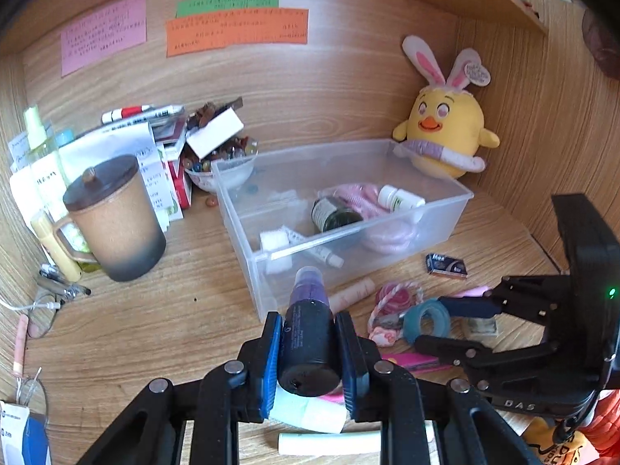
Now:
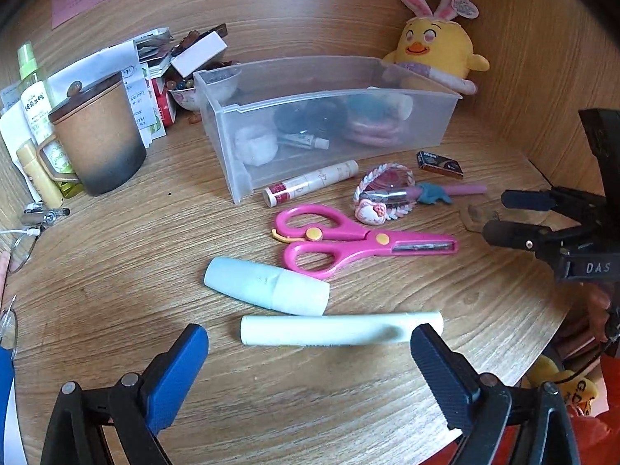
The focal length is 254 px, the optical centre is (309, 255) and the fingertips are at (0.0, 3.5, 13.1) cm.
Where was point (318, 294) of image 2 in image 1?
[338, 416]
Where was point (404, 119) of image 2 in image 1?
[416, 223]
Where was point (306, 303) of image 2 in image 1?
[327, 424]
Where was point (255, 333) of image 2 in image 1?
[290, 448]
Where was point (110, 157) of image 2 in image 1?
[132, 254]
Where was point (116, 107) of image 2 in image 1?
[135, 202]
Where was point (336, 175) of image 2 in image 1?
[355, 297]
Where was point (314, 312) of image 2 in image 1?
[334, 431]
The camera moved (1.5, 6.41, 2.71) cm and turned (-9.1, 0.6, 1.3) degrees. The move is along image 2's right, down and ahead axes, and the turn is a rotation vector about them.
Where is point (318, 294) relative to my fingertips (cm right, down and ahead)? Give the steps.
Same point in image 1: (338, 416)
Lens distortion: too large to triangulate
Estimated depth ≈ 13.4 cm
Right of the camera = (x − centre x) × depth ÷ focal length = (318 − 309) × 13.4 ÷ 254 = 0.5 cm
Down from the camera = (y − centre y) × depth ÷ focal length = (294 − 255) × 13.4 ÷ 254 = 2.1 cm
From the fingertips = (right, down, depth) − fingertips = (0.5, 2.1, 13.4) − (0.0, 3.5, 13.1) = (0.5, -1.4, 0.3) cm
Between the fingers? maybe
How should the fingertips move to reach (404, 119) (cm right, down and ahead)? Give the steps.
Same point in image 1: (416, 223)
Lens distortion: too large to triangulate
Estimated depth ≈ 20.4 cm
Right of the camera ≈ 9.0 cm
Down from the camera ≈ -12.9 cm
From the fingertips = (right, down, depth) − fingertips = (9.0, -12.9, 20.4) − (0.0, 3.5, 13.1) = (9.0, -16.4, 7.3) cm
Between the fingers? no
